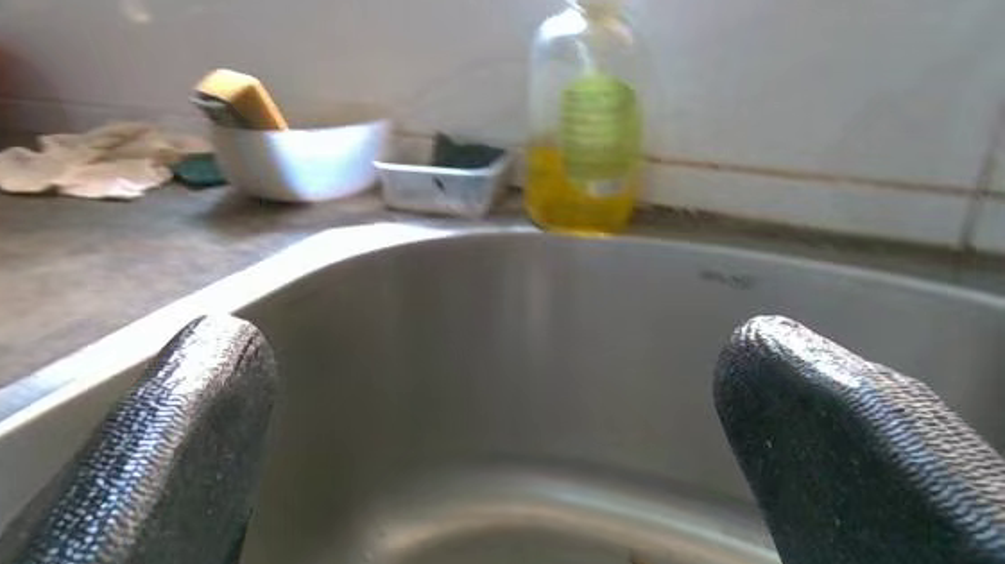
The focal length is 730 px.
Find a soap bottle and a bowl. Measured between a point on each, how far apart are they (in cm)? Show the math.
Soap bottle: at (588, 70), depth ≈ 41.3 cm
Bowl: at (317, 163), depth ≈ 48.0 cm
Gap in the image plane ≈ 17.0 cm
Depth gap = 48.0 - 41.3 = 6.7 cm
Total distance = √(gap in the image plane² + depth gap²) = √(17.0² + 6.7²) = 18.3 cm
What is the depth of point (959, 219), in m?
0.410
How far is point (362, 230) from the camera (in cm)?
45.6
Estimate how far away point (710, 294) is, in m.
0.429
